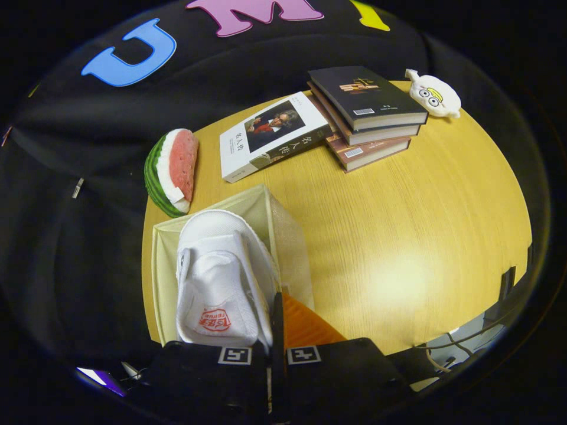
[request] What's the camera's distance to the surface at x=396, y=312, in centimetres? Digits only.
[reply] 24.8
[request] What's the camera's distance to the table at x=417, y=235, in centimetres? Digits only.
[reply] 28.6
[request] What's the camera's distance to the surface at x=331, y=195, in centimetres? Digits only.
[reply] 36.6
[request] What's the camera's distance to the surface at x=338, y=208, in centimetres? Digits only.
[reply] 35.2
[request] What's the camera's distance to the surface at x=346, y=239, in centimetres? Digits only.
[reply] 32.8
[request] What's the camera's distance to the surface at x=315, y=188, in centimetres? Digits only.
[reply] 38.1
